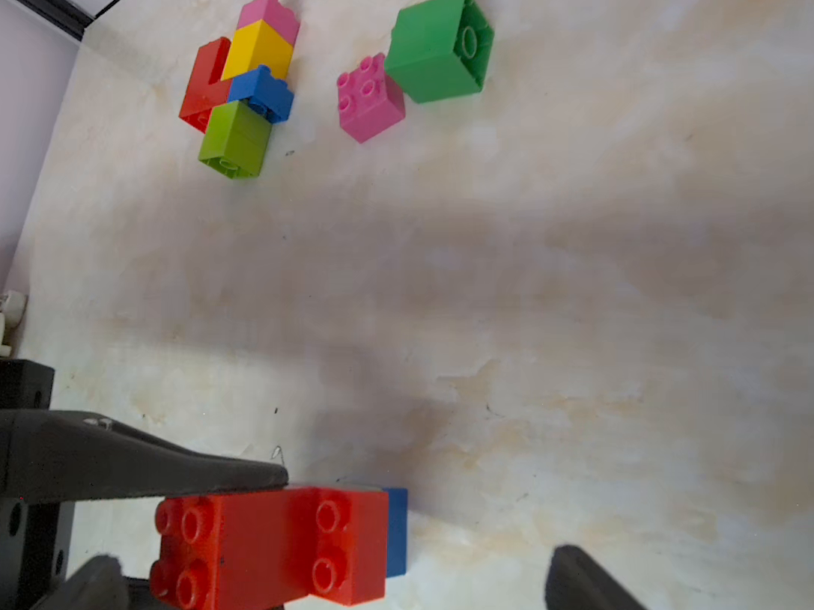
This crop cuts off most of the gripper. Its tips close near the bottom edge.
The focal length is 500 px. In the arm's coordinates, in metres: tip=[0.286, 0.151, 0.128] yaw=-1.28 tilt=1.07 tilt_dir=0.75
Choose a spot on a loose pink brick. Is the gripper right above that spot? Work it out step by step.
Loose pink brick: pixel (369, 96)
Where the gripper would land: (545, 570)
Error right in the image ~ -0.046 m
Error up in the image ~ 0.209 m
Image right, in the arm's axes = (cos(yaw), sin(yaw)) = (cos(-1.28), sin(-1.28)) = (0.287, -0.958)
Image up, in the arm's axes = (-sin(yaw), cos(yaw)) = (0.958, 0.287)
Move = error right * image right + error up * image up = -0.046 * (0.287, -0.958) + 0.209 * (0.958, 0.287) = (0.187, 0.104) m
Goal = tip + move = (0.286, 0.151) + (0.187, 0.104) = (0.473, 0.255) m
Length of the move = sqrt(0.187**2 + 0.104**2) = 0.214 m
Lined up (within 0.02 m)? 0.214 >= 0.02, so no
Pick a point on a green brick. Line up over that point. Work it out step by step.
Green brick: pixel (440, 44)
Where the gripper would land: (545, 570)
Error right in the image ~ 0.001 m
Error up in the image ~ 0.204 m
Image right, in the arm's axes = (cos(yaw), sin(yaw)) = (cos(-1.28), sin(-1.28)) = (0.287, -0.958)
Image up, in the arm's axes = (-sin(yaw), cos(yaw)) = (0.958, 0.287)
Move = error right * image right + error up * image up = 0.001 * (0.287, -0.958) + 0.204 * (0.958, 0.287) = (0.196, 0.058) m
Goal = tip + move = (0.286, 0.151) + (0.196, 0.058) = (0.482, 0.209) m
Length of the move = sqrt(0.196**2 + 0.058**2) = 0.204 m
Lined up already (within 0.02 m)? 0.204 >= 0.02, so no
